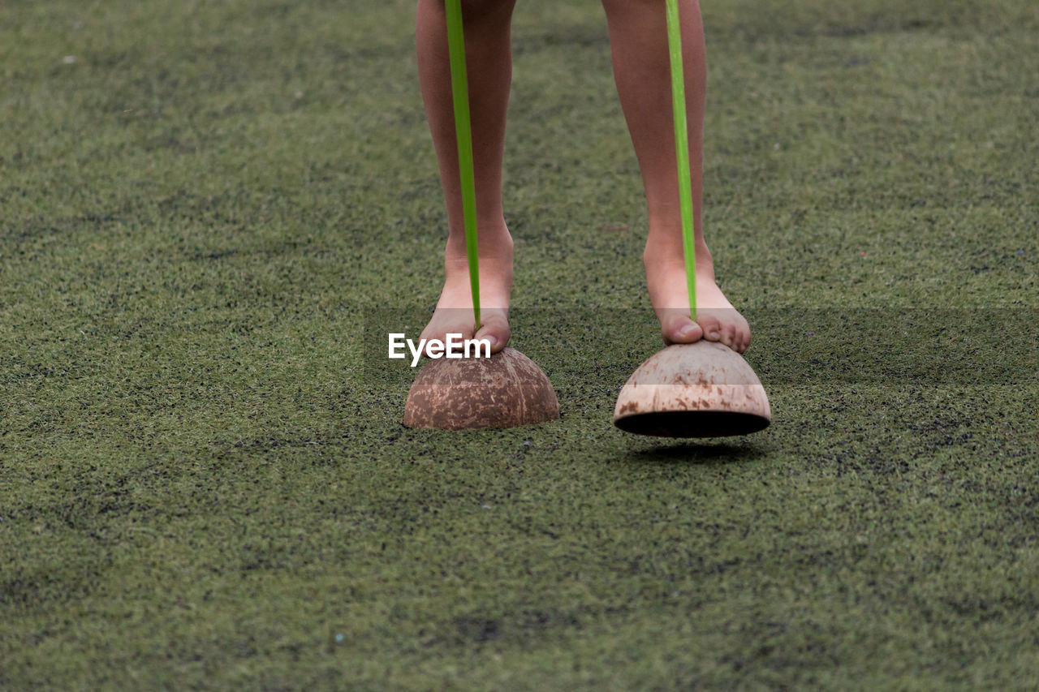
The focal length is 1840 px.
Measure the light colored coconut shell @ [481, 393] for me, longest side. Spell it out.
Twelve centimetres.
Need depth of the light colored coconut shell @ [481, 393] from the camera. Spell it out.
One hundred fifty centimetres.
